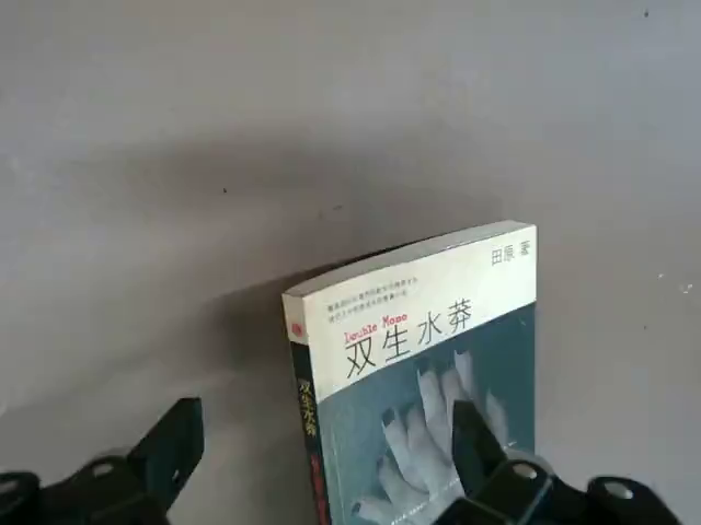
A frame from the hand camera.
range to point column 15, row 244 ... 16.8 cm
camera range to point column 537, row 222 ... 27.8 cm
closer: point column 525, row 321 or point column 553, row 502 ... point column 553, row 502
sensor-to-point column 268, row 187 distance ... 20.4 cm
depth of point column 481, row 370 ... 25.3 cm
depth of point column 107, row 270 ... 18.3 cm
